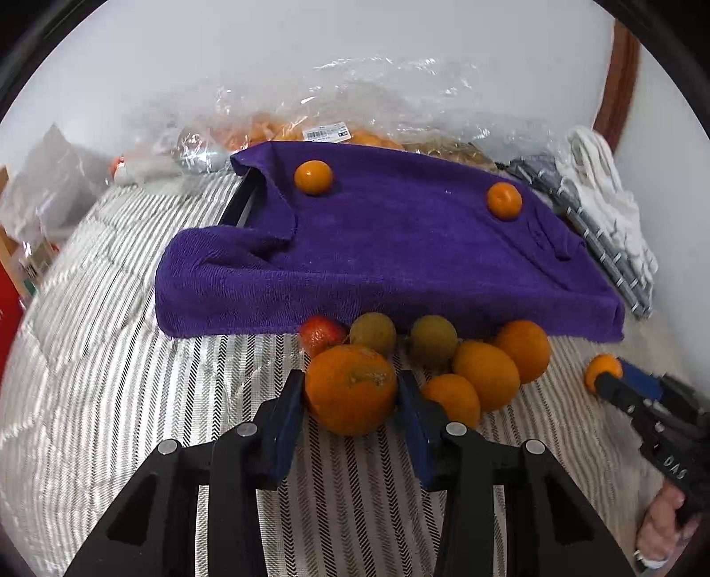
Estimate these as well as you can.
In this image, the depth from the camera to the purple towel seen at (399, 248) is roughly 19.7cm.
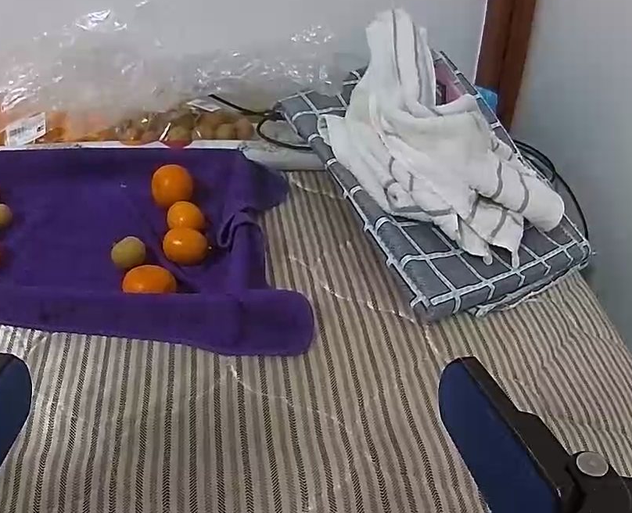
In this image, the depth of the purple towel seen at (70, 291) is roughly 30.8cm.
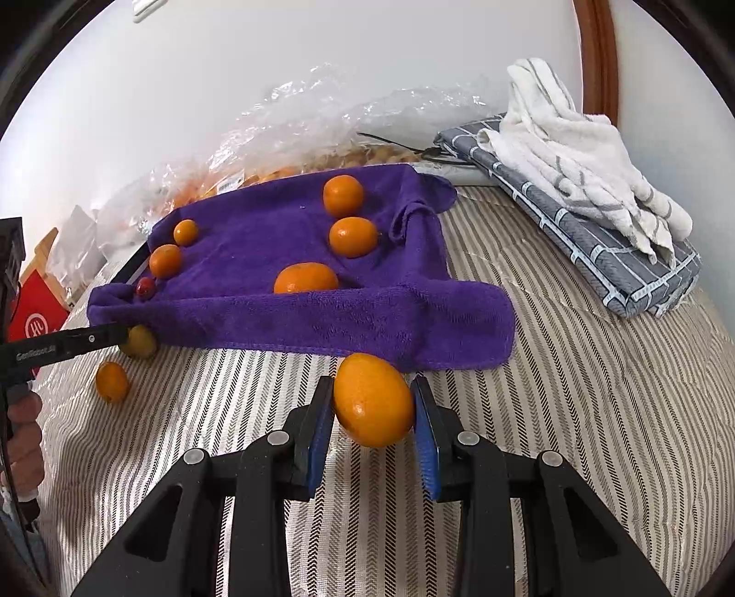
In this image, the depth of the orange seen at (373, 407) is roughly 9.6cm.
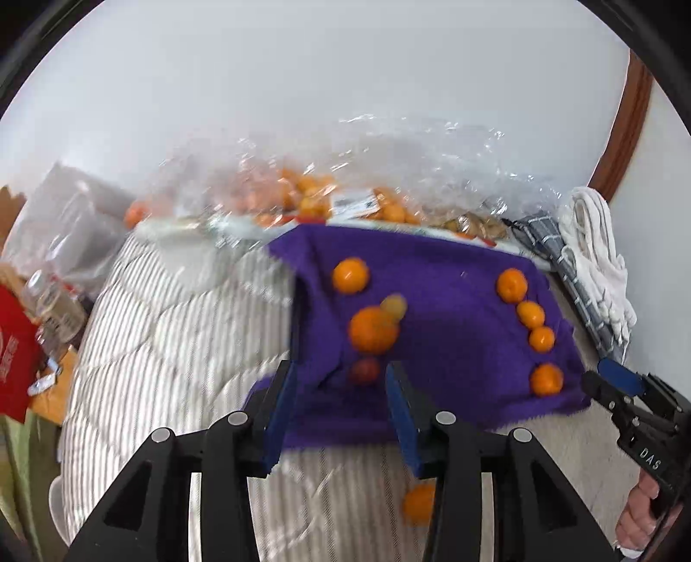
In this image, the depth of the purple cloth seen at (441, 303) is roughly 27.3cm.
